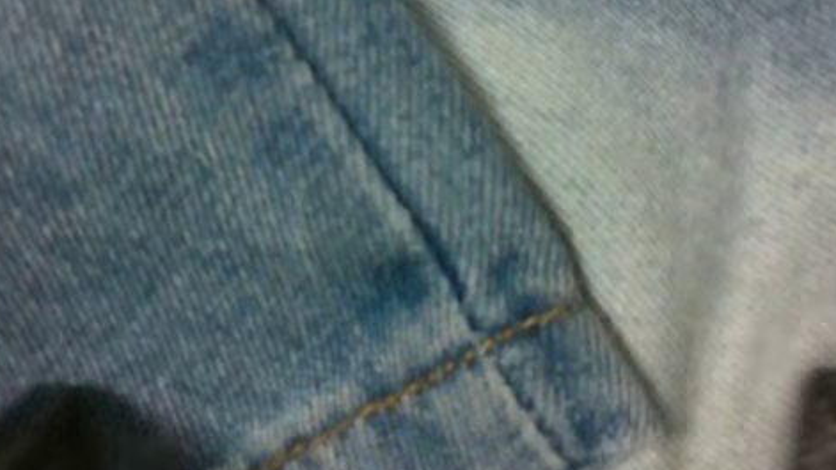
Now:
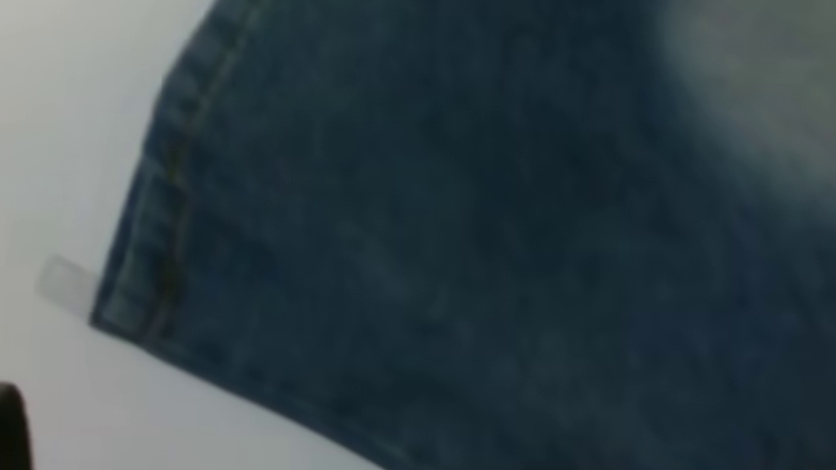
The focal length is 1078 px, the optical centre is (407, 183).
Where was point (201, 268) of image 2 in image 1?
out of view
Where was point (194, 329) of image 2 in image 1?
out of view
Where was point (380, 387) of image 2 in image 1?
out of view
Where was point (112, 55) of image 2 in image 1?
out of view
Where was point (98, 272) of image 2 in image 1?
out of view
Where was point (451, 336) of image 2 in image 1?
out of view
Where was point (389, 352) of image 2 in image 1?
out of view
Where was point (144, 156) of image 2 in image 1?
out of view
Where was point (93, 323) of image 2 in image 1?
out of view
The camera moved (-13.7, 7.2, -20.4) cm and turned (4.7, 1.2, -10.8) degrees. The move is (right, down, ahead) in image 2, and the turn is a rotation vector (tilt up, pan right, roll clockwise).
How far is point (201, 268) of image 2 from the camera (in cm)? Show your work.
Same point in image 1: out of view, so can't triangulate
Depth by eye ≈ 34.4 cm
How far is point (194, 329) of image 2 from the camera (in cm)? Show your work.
Same point in image 1: out of view, so can't triangulate
Depth by eye ≈ 34.8 cm
